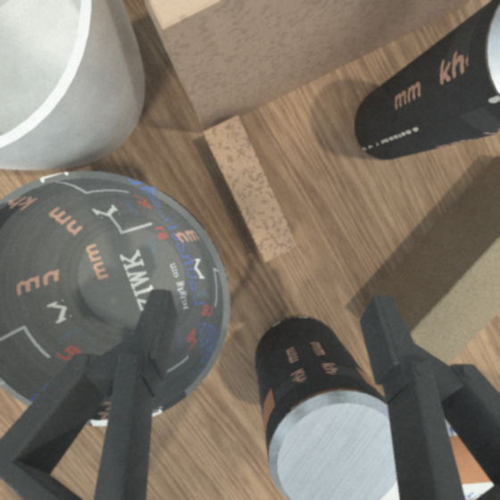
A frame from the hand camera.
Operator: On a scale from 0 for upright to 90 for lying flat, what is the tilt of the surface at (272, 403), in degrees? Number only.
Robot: 0
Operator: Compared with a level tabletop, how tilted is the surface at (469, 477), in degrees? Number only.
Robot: 11
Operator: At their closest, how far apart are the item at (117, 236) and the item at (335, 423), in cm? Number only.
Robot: 4
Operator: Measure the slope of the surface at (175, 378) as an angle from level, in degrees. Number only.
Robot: 76
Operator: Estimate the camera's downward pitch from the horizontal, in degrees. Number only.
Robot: 80
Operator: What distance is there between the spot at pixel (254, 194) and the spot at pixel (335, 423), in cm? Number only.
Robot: 14
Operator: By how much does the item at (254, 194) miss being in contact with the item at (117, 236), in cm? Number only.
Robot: 3
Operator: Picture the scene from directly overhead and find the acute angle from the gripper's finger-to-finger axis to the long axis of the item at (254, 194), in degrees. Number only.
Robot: 63
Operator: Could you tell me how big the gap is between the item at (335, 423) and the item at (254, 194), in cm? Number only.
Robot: 6
